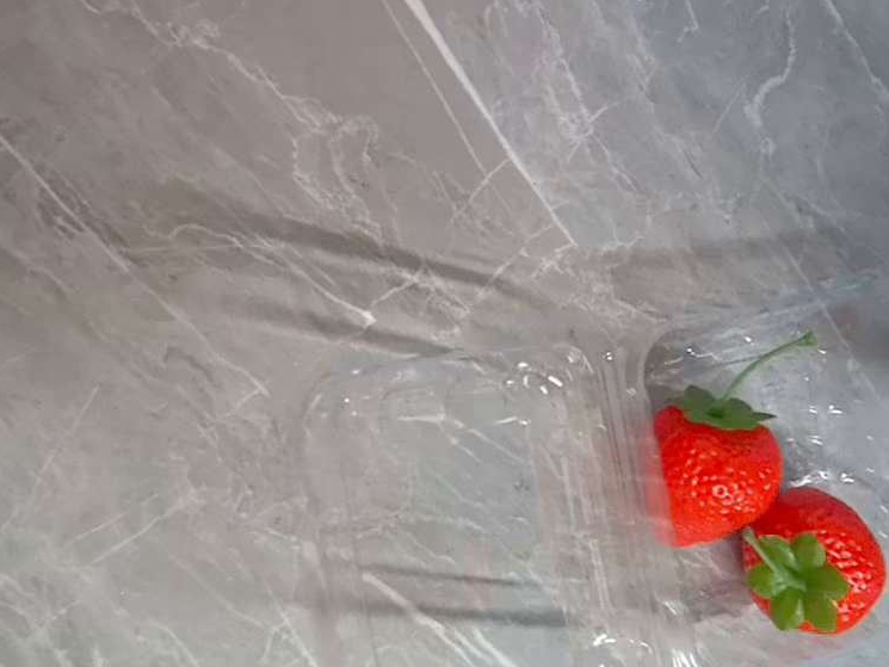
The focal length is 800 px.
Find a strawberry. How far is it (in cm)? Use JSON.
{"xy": [808, 550], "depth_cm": 23.1}
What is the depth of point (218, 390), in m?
0.222
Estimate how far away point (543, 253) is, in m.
0.252
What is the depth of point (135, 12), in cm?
22.3
